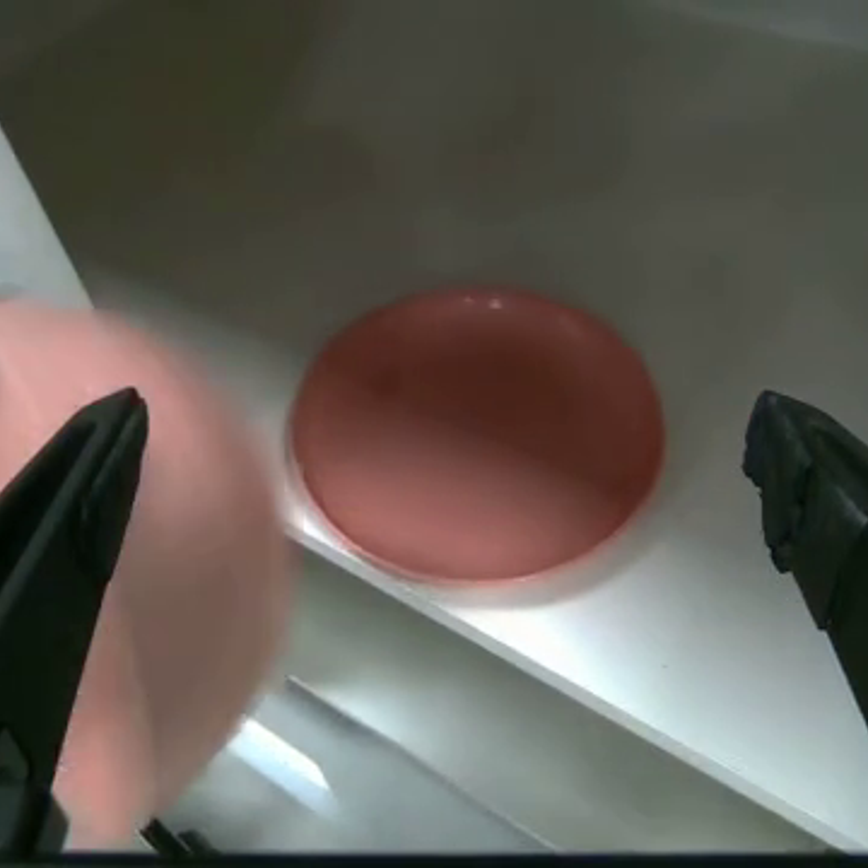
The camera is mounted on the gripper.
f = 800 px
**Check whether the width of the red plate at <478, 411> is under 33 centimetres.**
yes

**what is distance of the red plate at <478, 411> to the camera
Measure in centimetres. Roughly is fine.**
That's 36 centimetres.

